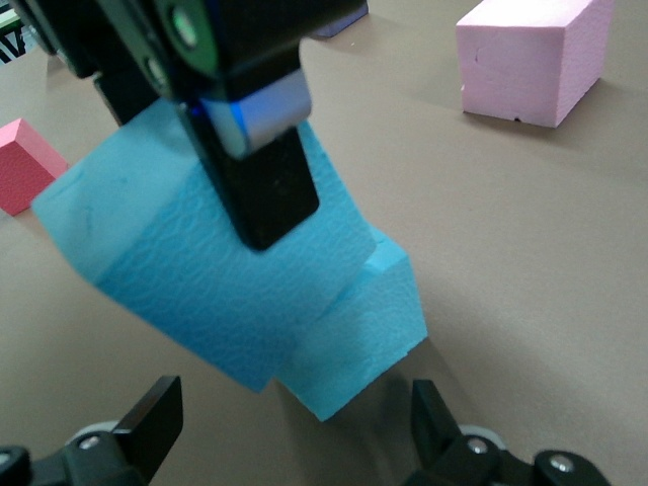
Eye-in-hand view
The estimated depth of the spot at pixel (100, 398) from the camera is 21.4 cm.
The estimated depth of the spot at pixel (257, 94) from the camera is 7.0 cm.
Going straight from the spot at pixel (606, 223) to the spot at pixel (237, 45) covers 19.6 cm.
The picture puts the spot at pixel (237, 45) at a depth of 6.1 cm.
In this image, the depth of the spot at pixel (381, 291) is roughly 14.0 cm.
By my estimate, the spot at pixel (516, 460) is 10.5 cm from the camera.
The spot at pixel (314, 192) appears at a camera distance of 10.1 cm.
